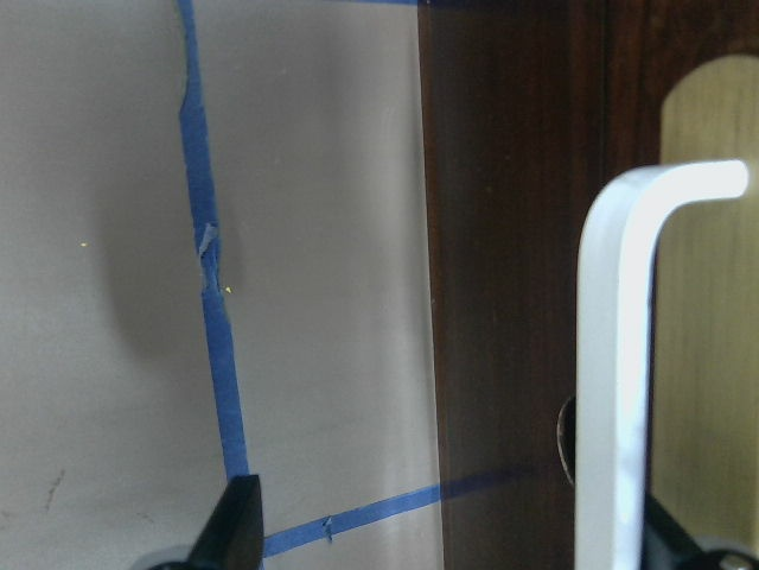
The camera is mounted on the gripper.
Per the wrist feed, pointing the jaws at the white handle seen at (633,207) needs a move up.
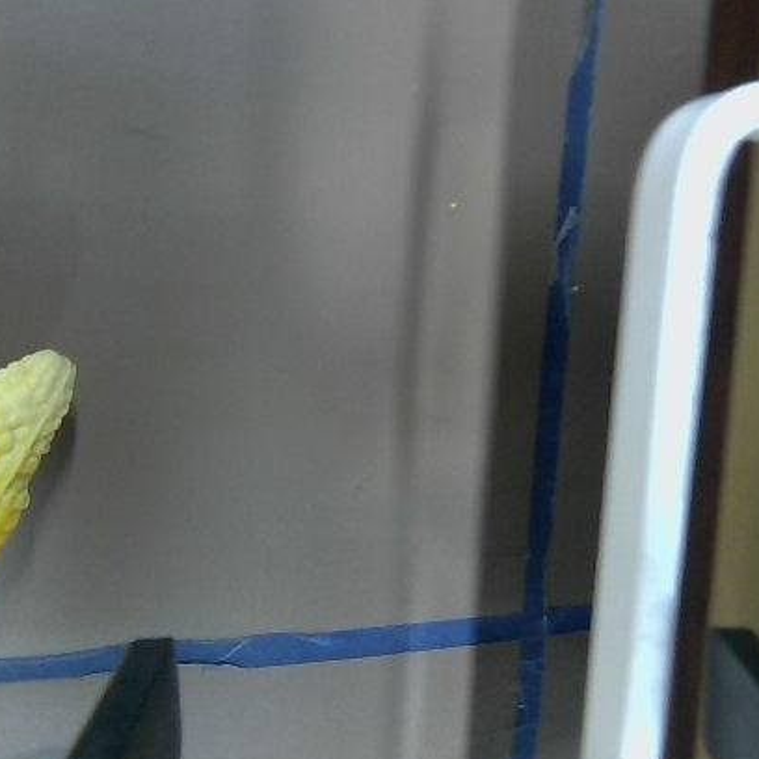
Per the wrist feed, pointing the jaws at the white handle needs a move up.
